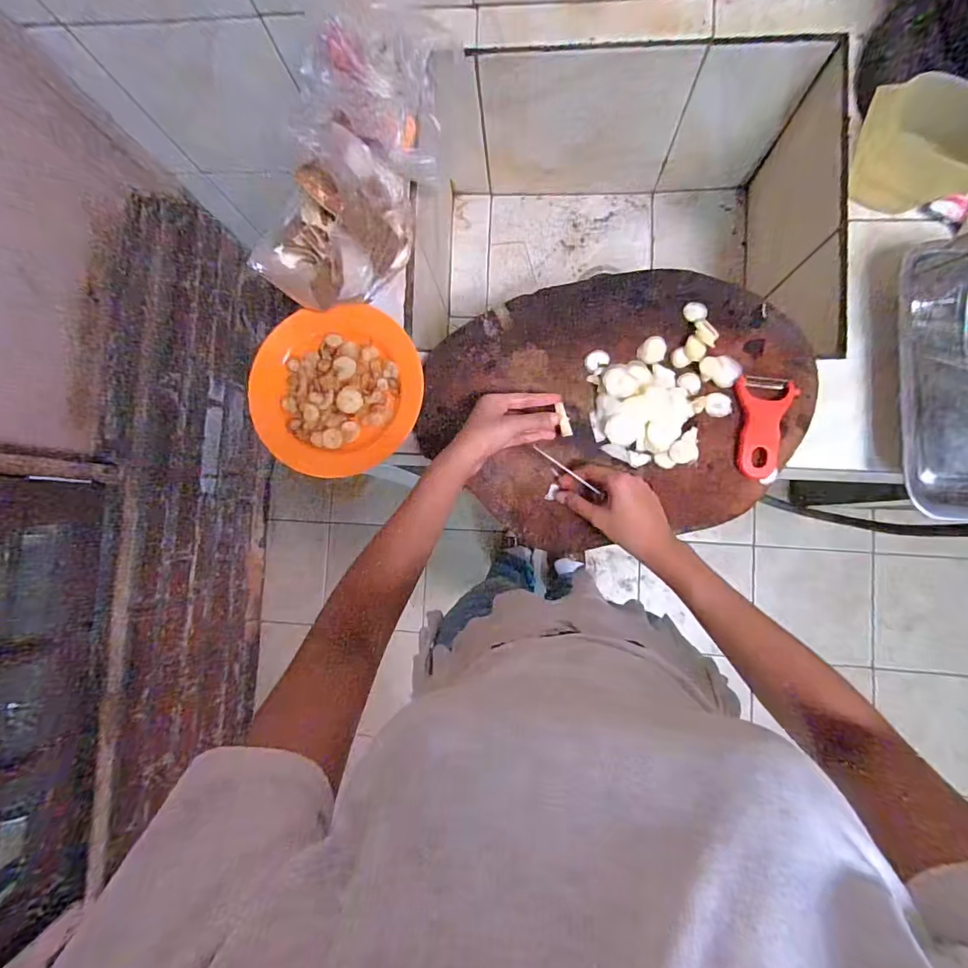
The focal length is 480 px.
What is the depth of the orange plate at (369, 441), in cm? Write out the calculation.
Opposite edges: (247, 390), (424, 390)
Actual span ≈ 21.7 cm
Span in the image = 424 − 247 = 177 px
Depth = focal length × actual span / span in the image = 480 × 21.7 / 177 = 58.8 cm
